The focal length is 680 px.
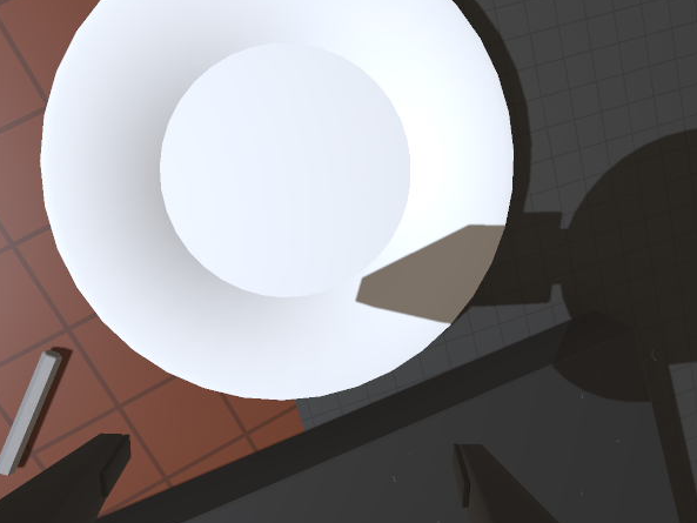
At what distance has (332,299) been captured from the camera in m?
0.230

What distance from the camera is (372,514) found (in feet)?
0.738

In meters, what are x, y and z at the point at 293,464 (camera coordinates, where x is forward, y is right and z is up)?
(0.223, -0.018, -0.067)

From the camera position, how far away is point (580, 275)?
0.255m

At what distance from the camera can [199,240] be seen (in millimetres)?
218

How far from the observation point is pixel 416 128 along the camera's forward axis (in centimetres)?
22.5

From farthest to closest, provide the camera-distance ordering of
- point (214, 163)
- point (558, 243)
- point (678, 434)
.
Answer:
point (678, 434) > point (558, 243) > point (214, 163)

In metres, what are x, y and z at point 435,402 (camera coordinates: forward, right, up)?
(0.231, 0.030, -0.048)

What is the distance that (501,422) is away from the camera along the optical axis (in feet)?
0.752

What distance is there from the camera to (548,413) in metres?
0.233

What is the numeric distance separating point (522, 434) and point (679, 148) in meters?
0.122

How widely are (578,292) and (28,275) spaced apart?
19.2cm

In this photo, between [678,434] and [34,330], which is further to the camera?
[678,434]

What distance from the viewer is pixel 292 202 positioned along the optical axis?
222 mm

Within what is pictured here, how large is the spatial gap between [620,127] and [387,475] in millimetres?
149

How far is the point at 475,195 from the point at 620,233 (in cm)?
6.7
